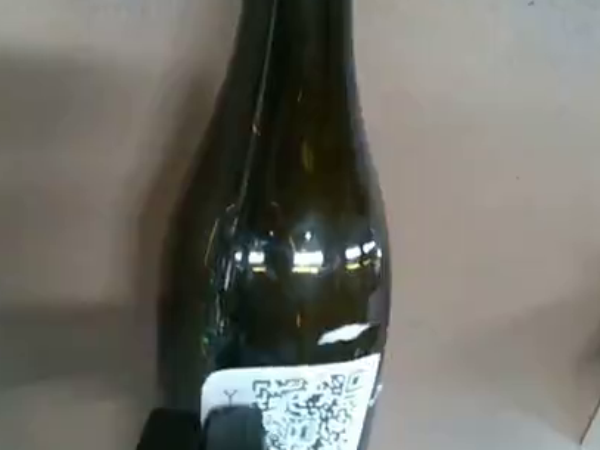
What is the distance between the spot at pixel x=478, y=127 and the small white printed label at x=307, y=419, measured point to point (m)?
0.183

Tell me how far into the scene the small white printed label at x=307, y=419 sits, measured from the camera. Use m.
0.178

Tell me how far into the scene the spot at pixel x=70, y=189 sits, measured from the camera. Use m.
0.201

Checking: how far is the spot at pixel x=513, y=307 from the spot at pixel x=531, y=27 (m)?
0.168

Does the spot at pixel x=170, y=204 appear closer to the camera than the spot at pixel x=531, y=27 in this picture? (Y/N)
Y

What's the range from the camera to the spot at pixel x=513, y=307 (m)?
0.369

